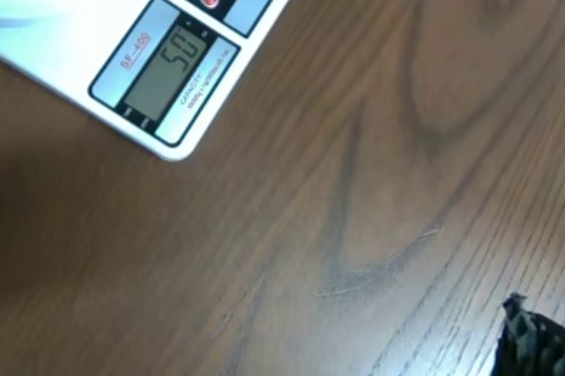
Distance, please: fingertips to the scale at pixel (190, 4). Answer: 0.24 m.
